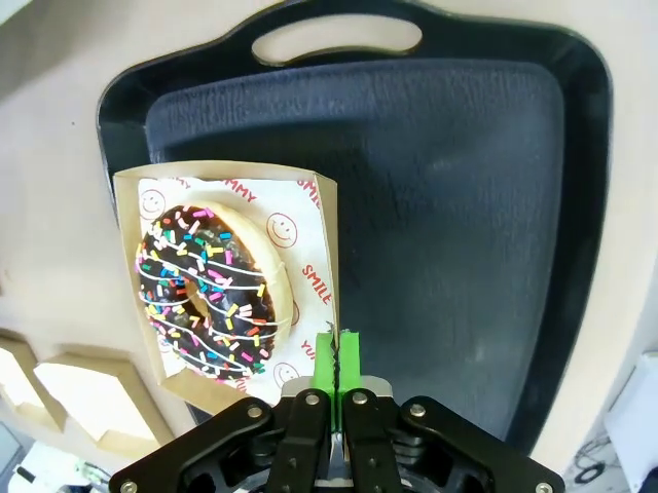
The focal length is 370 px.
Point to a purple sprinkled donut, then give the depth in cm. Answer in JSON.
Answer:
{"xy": [212, 293], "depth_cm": 16.5}

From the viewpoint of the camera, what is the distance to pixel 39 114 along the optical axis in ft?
0.692

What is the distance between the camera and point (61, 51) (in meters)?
0.188

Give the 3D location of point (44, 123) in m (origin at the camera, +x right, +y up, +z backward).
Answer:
(-0.219, 0.101, -0.214)

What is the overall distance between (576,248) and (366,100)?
14.9 cm

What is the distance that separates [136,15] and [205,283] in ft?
0.578

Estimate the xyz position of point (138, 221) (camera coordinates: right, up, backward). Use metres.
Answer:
(-0.103, 0.018, -0.183)

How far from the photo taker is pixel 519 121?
0.177 meters

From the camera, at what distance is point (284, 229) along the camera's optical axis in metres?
0.157

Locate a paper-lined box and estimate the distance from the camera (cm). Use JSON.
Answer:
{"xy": [298, 206], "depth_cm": 15.2}

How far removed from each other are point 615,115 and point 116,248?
0.354 meters

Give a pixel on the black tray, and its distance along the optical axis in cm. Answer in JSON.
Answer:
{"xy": [452, 206], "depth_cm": 20.4}

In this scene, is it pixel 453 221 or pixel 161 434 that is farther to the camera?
pixel 161 434

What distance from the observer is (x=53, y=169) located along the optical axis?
0.230m

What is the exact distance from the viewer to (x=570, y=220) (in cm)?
18.9

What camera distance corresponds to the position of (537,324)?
8.97 inches

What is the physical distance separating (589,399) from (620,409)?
172.5 centimetres

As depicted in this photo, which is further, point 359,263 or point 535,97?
point 359,263

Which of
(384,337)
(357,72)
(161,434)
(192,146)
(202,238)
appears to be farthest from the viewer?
(161,434)

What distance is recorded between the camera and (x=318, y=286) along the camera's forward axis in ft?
0.535
